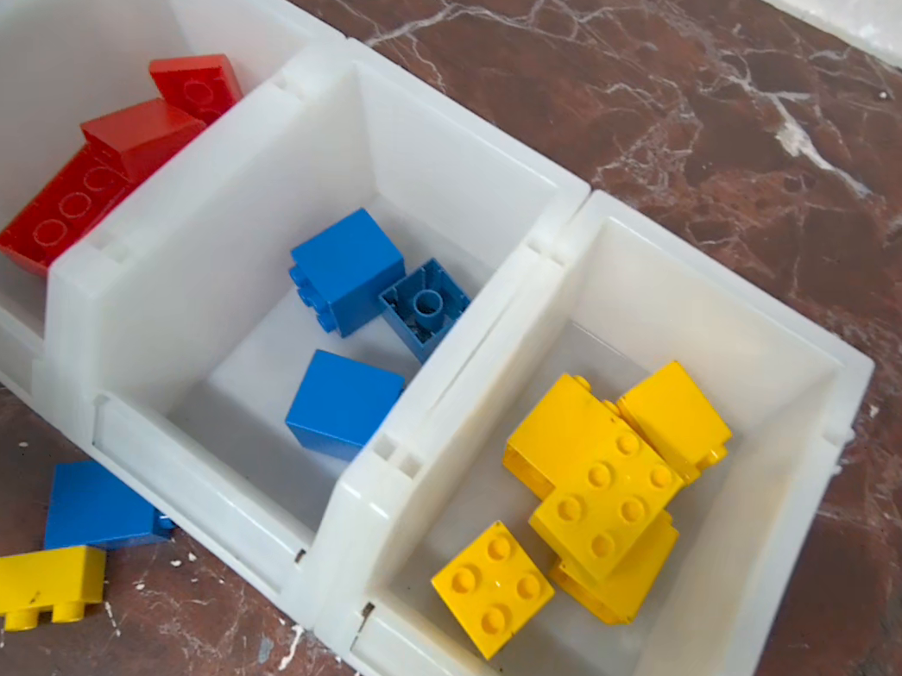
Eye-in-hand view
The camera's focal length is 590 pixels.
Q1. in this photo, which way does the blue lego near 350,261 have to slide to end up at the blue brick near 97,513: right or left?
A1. left

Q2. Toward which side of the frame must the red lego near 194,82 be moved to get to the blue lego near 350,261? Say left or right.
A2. right

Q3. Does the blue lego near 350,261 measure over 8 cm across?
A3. no

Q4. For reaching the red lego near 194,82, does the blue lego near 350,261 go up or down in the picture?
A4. up

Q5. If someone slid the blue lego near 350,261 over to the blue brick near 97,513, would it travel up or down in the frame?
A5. down

